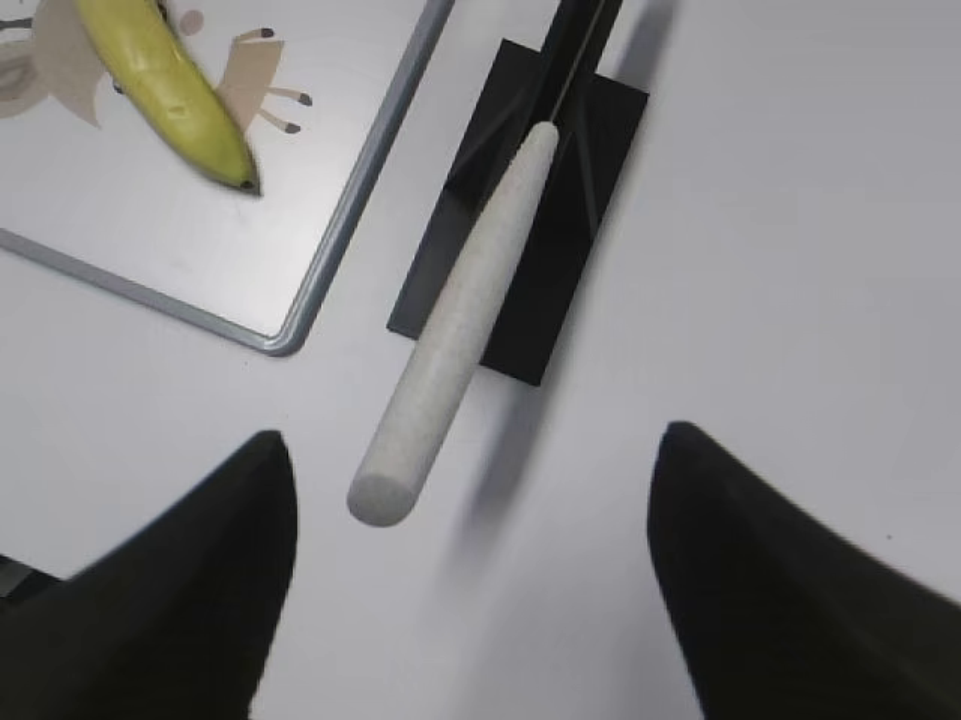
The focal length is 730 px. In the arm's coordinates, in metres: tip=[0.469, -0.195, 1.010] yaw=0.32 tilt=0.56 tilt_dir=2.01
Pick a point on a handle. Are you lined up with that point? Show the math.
Handle: pixel (428, 393)
Going straight down, the gripper lands at: (502, 451)
Error right in the image ≈ -0.017 m
Error up in the image ≈ 0.019 m
Image right, in the arm's axes = (cos(yaw), sin(yaw)) = (cos(0.32), sin(0.32)) = (0.949, 0.315)
Image up, in the arm's axes = (-sin(yaw), cos(yaw)) = (-0.315, 0.949)
Move = error right × image right + error up × image up = -0.017 × (0.949, 0.315) + 0.019 × (-0.315, 0.949) = (-0.022, 0.013) m
New position = tip + move = (0.469, -0.195) + (-0.022, 0.013) = (0.447, -0.182) m
Length of the move = √((-0.022)² + 0.013²) = 0.026 m
Lined up (within 0.02 m)? 0.026 ≥ 0.02, so no
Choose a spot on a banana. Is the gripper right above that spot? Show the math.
Banana: pixel (135, 44)
Going straight down, the gripper lands at: (502, 451)
Error right in the image ≈ -0.158 m
Error up in the image ≈ 0.179 m
Image right, in the arm's axes = (cos(yaw), sin(yaw)) = (cos(0.32), sin(0.32)) = (0.949, 0.315)
Image up, in the arm's axes = (-sin(yaw), cos(yaw)) = (-0.315, 0.949)
Move = error right × image right + error up × image up = -0.158 × (0.949, 0.315) + 0.179 × (-0.315, 0.949) = (-0.206, 0.120) m
New position = tip + move = (0.469, -0.195) + (-0.206, 0.120) = (0.263, -0.075) m
Length of the move = √((-0.206)² + 0.120²) = 0.238 m
Lined up (within 0.02 m)? 0.238 ≥ 0.02, so no
